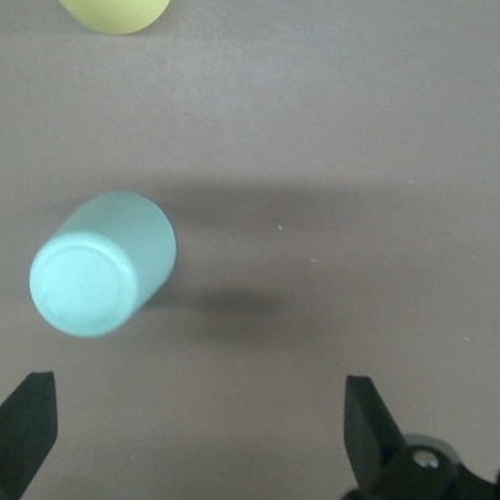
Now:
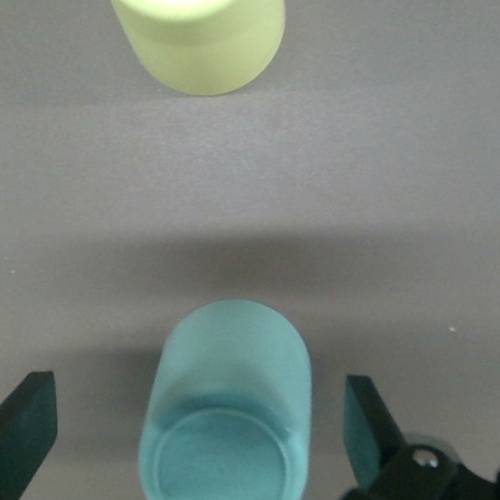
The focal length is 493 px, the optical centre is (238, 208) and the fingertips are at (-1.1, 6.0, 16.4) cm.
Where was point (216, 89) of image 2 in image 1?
[117, 30]
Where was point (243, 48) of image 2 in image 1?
[129, 4]
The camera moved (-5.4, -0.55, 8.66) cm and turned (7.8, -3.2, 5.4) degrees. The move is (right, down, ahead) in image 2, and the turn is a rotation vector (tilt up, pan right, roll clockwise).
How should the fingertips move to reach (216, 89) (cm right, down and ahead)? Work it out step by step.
Same point in image 1: (117, 30)
Lens distortion: small
With the camera's turn undone = (117, 30) rotated by (-7.8, 3.2, -5.4) degrees = (137, 114)
Shift in x = 137 - 216 = -79 px
Pixels from centre = 137 - 238 = -101 px
Depth = (focal length · move right - pixels from centre · move ahead) / shift = (493 · (-5.4) - (-101) · 8.66) / (-79) = (-2662.2 - (-874.66)) / (-79) = -1787.54 / (-79) = 22.6 cm
Right of the camera = (x - centre x) · depth / focal length = (216 - 238) · 22.6 / 493 = -1.0 cm
Down from the camera = (y - centre y) · depth / focal length = (89 - 208) · 22.6 / 493 = -5.5 cm
Offset = (right, down, depth) - fingertips = (-1.0, -5.5, 22.6) - (-1.1, 6.0, 16.4) = (0.1, -11.5, 6.2) cm
Would the fingertips close on that exact spot? no
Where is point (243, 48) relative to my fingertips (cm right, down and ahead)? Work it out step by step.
Same point in image 1: (129, 4)
Lens distortion: small
With the camera's turn undone = (129, 4) rotated by (-7.8, 3.2, -5.4) degrees = (147, 90)
Shift in x = 147 - 243 = -96 px
Pixels from centre = 147 - 238 = -91 px
Depth = (focal length · move right - pixels from centre · move ahead) / shift = (493 · (-5.4) - (-91) · 8.66) / (-96) = (-2662.2 - (-788.06)) / (-96) = -1874.14 / (-96) = 19.5 cm
Right of the camera = (x - centre x) · depth / focal length = (243 - 238) · 19.5 / 493 = 0.2 cm
Down from the camera = (y - centre y) · depth / focal length = (48 - 208) · 19.5 / 493 = -6.3 cm
Offset = (right, down, depth) - fingertips = (0.2, -6.3, 19.5) - (-1.1, 6.0, 16.4) = (1.3, -12.3, 3.1) cm
Would the fingertips close on that exact spot? no
